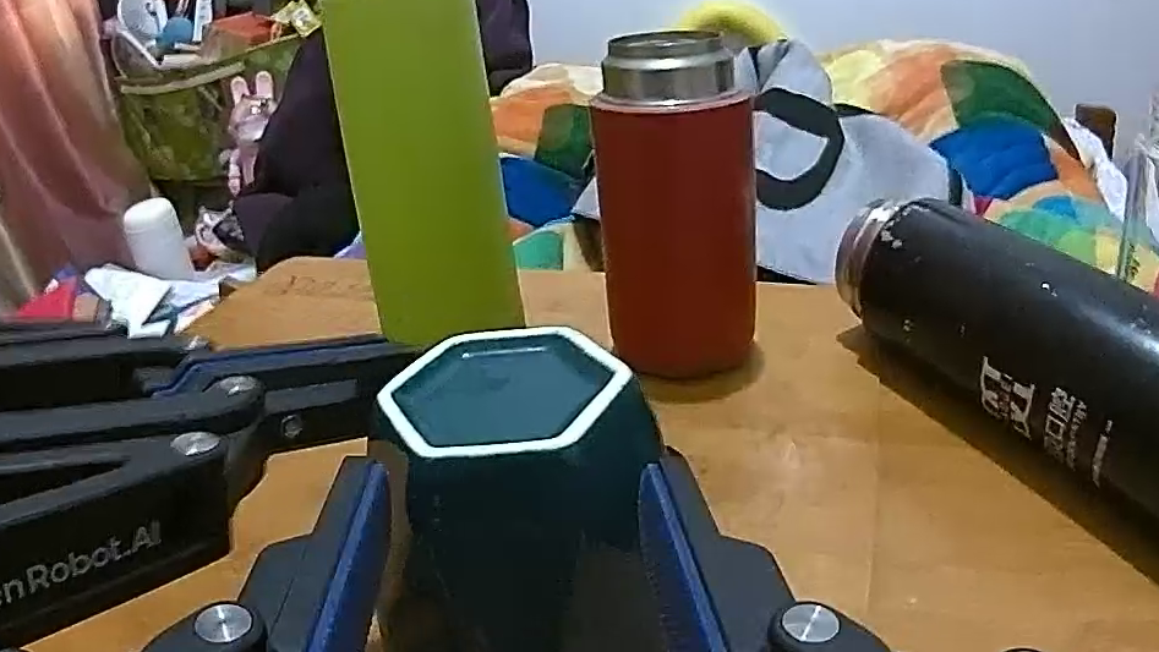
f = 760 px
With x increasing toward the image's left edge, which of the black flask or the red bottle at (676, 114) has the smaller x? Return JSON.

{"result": "the black flask"}

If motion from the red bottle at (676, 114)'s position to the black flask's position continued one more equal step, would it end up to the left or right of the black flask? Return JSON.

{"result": "right"}

